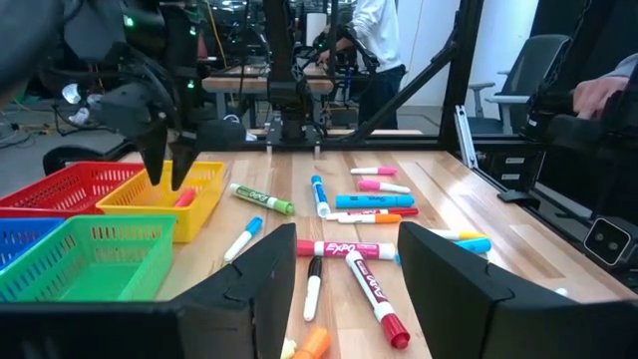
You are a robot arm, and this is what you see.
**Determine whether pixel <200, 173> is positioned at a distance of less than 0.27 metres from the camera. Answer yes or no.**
no

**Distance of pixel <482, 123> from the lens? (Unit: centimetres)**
Roughly 228.2 centimetres from the viewpoint.

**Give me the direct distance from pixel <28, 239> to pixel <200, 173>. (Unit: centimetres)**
I get 22.0 centimetres.

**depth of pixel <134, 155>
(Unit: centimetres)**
Maybe 69.4 centimetres.

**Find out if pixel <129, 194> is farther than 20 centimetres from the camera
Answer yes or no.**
yes

